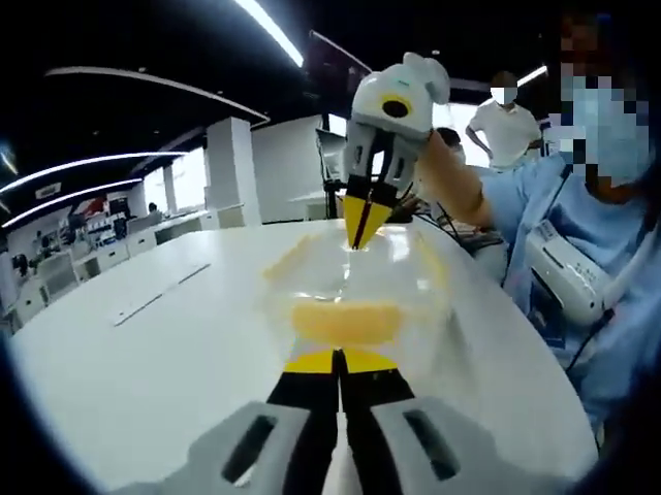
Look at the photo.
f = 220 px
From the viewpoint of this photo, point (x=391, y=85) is 135 mm away.
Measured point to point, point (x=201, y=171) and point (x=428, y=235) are 5483 mm apart.
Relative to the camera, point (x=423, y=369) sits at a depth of 146 mm.
